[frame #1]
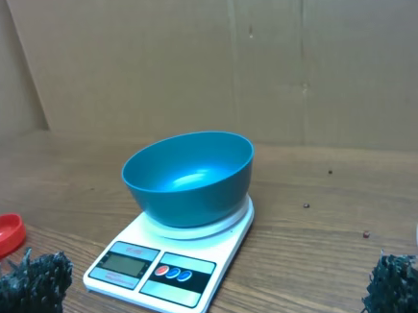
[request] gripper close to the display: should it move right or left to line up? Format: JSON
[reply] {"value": "left"}
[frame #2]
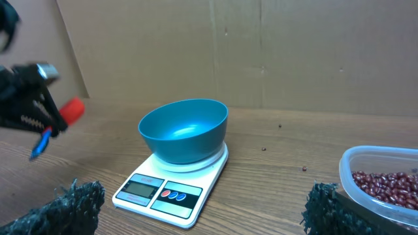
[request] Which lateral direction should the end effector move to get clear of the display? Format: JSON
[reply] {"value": "right"}
